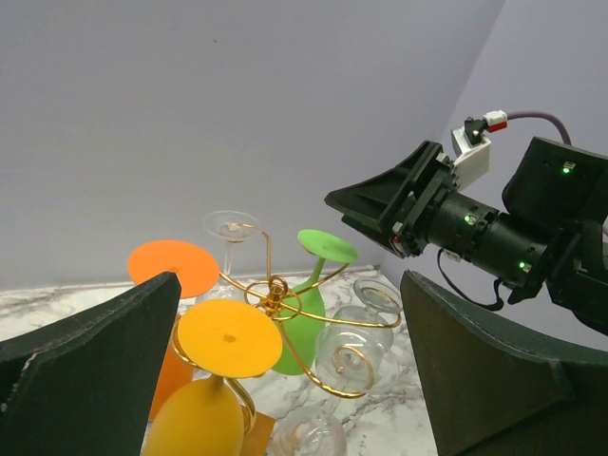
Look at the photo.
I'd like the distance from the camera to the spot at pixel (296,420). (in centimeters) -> 33.5 cm from the camera.
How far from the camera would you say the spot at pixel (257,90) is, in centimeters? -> Approximately 66.7 cm.
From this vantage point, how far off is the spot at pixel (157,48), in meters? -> The camera is 0.555 m from the spot at pixel (157,48).
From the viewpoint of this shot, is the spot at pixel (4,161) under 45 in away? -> Yes
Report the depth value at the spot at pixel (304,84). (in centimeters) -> The depth is 70.2 cm.
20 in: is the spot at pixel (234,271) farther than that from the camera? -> Yes
